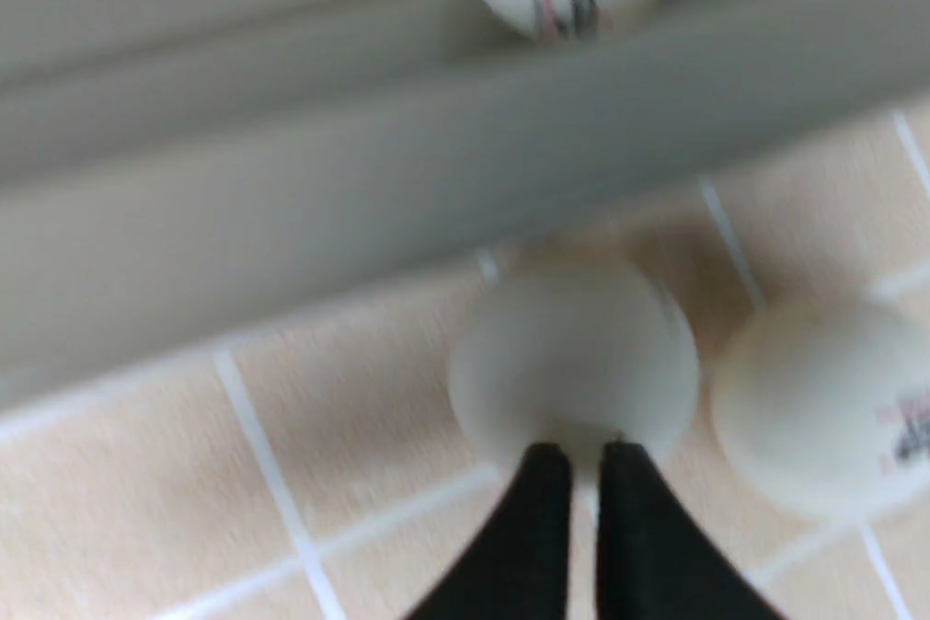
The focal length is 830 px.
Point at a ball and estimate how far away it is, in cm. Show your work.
Position in the image: (834, 409)
Edges: (834, 304), (834, 519)
Size in pixels = 519 - 304 = 215 px
True size ≈ 3.5 cm
Distance = focal length × true size / size in pixels = 830 × 3.5 / 215 = 13.5 cm
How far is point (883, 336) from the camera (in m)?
0.131
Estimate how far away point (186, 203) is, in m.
0.057
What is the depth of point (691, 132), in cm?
6.8
